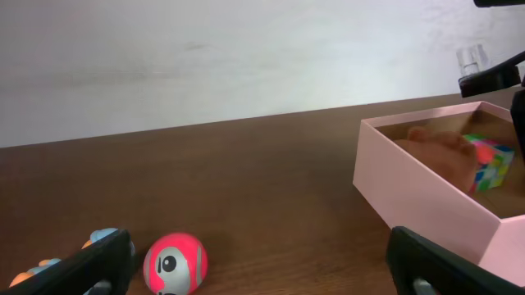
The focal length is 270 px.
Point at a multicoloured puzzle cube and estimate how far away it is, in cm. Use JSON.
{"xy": [493, 170], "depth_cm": 33.0}
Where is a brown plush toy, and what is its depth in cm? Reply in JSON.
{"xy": [444, 151], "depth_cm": 30.4}
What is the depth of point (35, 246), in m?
0.327
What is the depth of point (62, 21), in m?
0.489
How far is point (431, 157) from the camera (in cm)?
29.8
